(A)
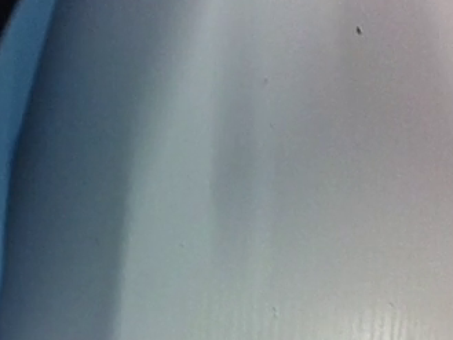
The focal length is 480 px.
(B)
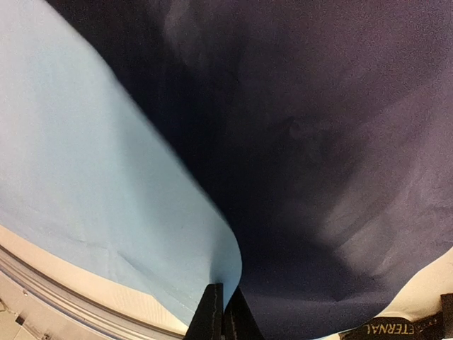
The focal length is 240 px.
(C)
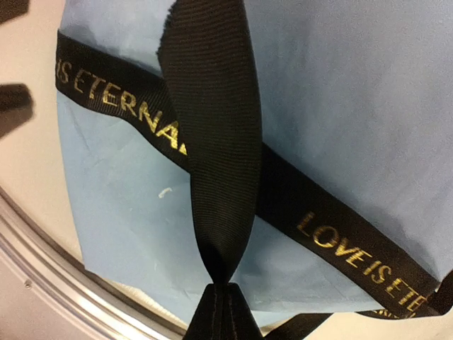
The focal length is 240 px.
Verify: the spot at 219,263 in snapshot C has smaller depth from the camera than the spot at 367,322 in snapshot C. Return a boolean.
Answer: True
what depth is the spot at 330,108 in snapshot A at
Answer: 245 millimeters
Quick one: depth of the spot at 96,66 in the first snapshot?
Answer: 301 millimeters
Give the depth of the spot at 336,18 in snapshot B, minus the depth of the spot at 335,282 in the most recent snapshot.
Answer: -24 millimeters
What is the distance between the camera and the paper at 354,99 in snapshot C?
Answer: 79 millimeters
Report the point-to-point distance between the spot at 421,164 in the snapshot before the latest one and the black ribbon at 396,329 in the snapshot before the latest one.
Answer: 167 millimeters
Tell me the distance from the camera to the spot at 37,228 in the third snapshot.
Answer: 184 millimeters
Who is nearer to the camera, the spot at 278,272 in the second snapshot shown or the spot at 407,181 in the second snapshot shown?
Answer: The spot at 407,181 in the second snapshot shown
